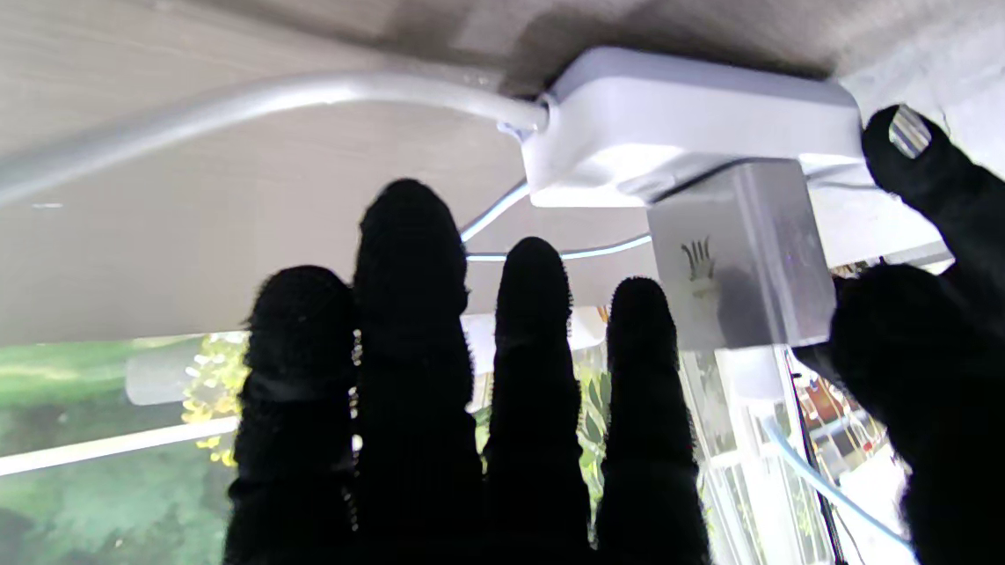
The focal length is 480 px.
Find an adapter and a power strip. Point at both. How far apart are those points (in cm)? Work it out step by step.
Adapter: at (737, 255), depth: about 14.3 cm
Power strip: at (694, 114), depth: about 12.7 cm
Offset in the image plane: about 4.2 cm
Depth offset = 14.3 - 12.7 = 1.6 cm
Straight-line distance = sqrt(offset in the image plane^2 + depth offset^2) = sqrt(4.2^2 + 1.6^2) = 4.5 cm
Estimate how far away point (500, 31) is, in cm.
11.3
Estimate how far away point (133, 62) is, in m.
0.104
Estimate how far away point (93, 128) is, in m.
0.124
